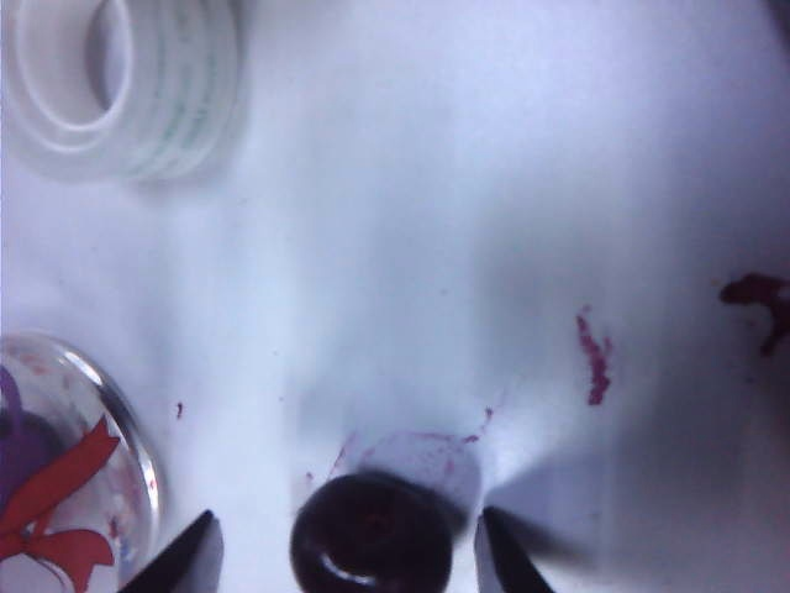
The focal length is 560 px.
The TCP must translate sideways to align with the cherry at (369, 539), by 0.4 centimeters right.
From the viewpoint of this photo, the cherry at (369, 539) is 9.3 centimeters away.
